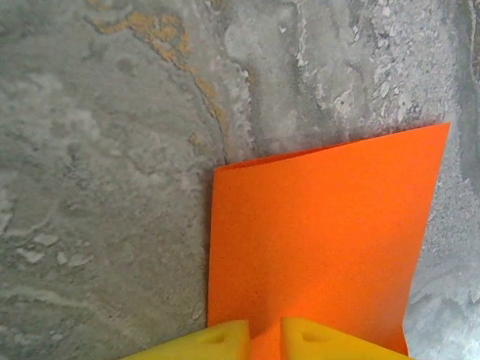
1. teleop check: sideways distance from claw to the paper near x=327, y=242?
right: 1.8 centimetres
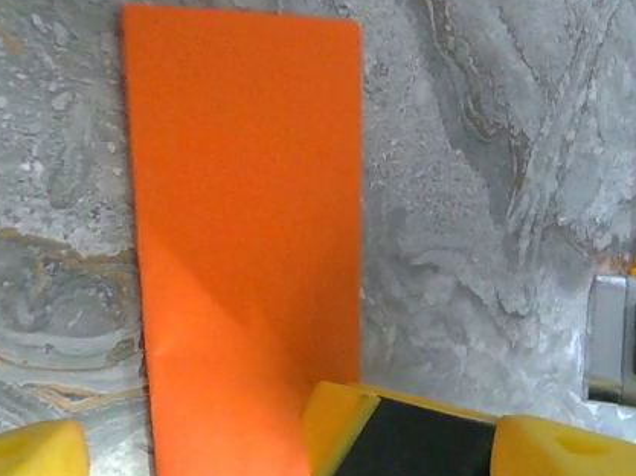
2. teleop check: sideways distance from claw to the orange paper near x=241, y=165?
left: 1.5 centimetres
